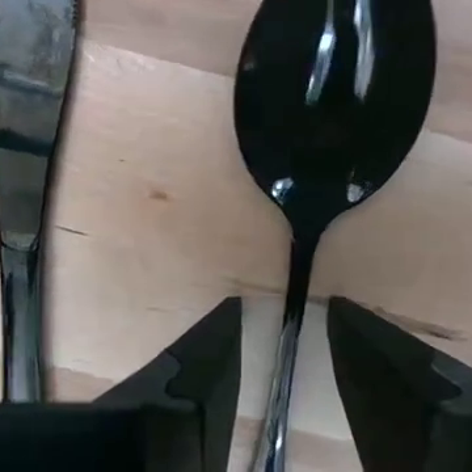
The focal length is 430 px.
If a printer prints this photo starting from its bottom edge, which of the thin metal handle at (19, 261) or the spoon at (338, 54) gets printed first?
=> the thin metal handle
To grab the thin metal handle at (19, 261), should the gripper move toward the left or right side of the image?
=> left
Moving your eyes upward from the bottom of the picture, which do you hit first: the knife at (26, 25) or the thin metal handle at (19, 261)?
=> the thin metal handle
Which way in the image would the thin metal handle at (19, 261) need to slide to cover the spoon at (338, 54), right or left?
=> right
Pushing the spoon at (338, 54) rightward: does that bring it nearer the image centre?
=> no
